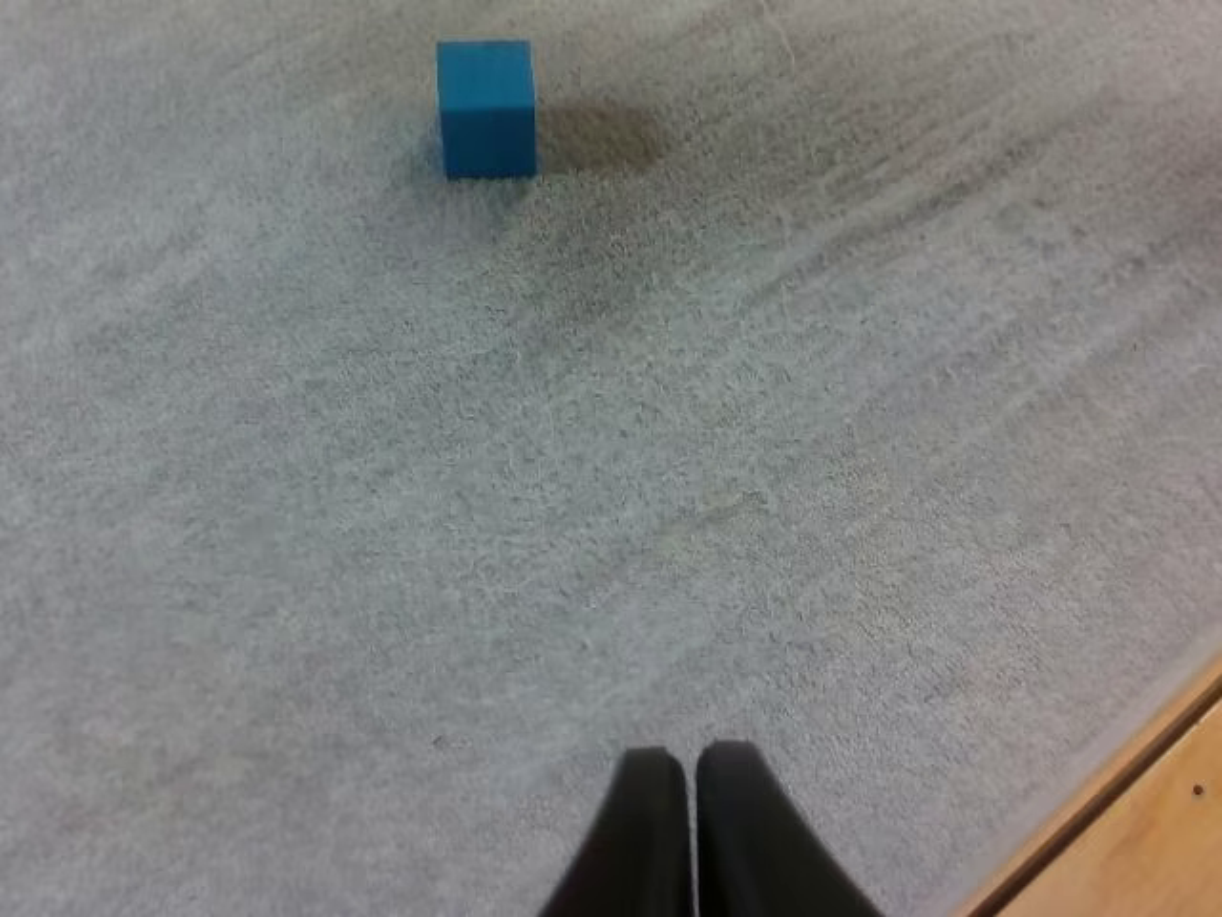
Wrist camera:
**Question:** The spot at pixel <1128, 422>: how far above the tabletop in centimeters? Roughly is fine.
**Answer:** Approx. 0cm.

